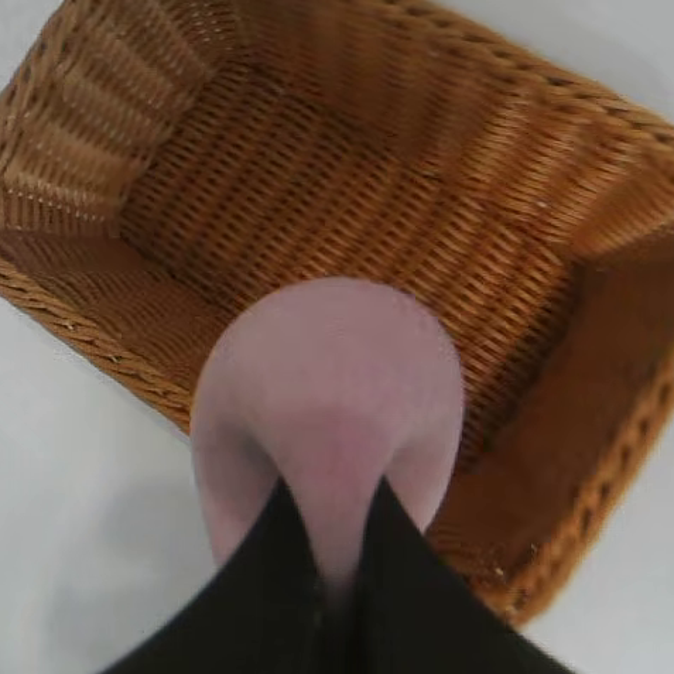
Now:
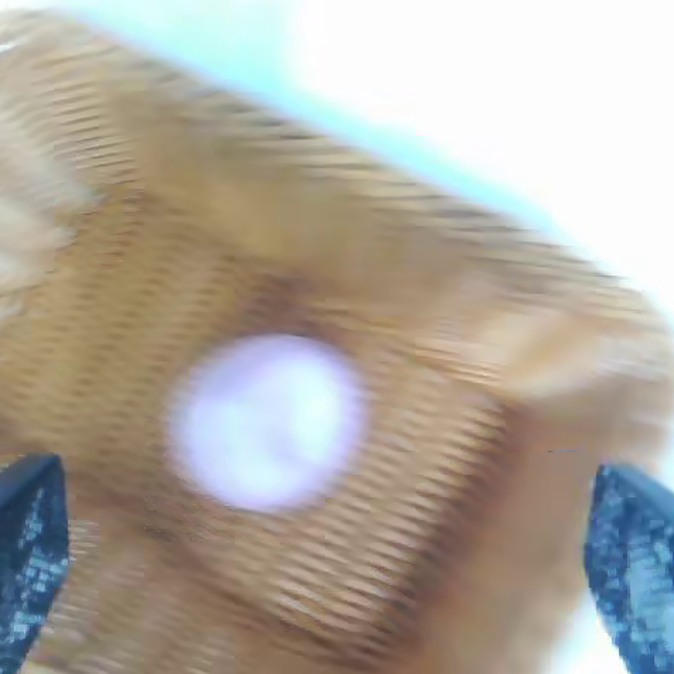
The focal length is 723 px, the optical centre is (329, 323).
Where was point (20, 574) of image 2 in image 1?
on the gripper
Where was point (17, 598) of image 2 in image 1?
on the gripper
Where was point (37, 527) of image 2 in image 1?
on the gripper
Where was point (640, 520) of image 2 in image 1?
on the gripper
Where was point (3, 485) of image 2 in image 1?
on the gripper
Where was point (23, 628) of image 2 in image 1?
on the gripper
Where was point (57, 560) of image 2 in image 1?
on the gripper
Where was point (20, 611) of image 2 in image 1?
on the gripper
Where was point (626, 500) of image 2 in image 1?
on the gripper
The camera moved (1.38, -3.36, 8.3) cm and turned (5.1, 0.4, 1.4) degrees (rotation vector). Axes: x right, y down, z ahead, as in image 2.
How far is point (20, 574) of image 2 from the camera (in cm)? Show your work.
Same point in image 1: it moves with the camera, so can't triangulate
Depth ≈ 10.4 cm
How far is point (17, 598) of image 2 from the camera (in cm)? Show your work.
Same point in image 1: it moves with the camera, so can't triangulate
Depth ≈ 10.4 cm
